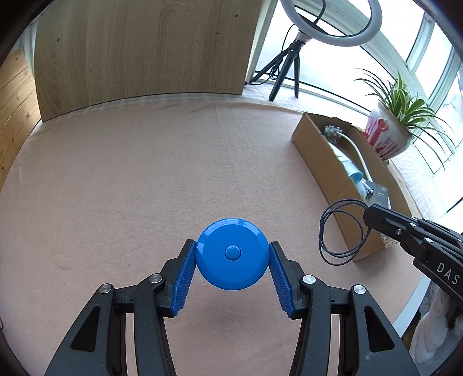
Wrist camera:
Does the width of the round blue lid exceed 8.5 centimetres?
Options: Yes | No
No
Determine the distance from the black tripod at (291, 52) to the round blue lid at (232, 250).
Options: 47.9 centimetres | 104.4 centimetres | 22.0 centimetres | 227.4 centimetres
47.9 centimetres
How far back from the lens is the cardboard box?
Options: 99.4 centimetres | 47.2 centimetres | 209.3 centimetres | 22.4 centimetres
22.4 centimetres
